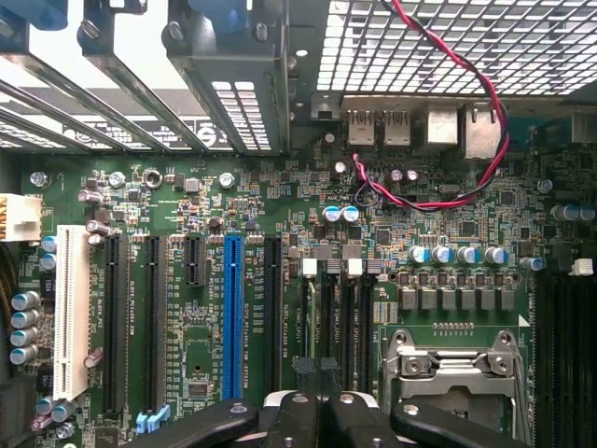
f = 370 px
**Question:** Range to the metal processor socket at pixel (457, 373), in cm?
**Answer:** Roughly 18.7 cm.

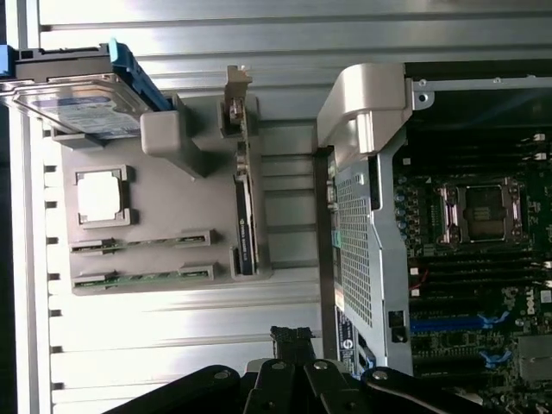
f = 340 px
**Question:** Range to the spot at (29, 323), in cm?
**Answer:** Roughly 36.8 cm.

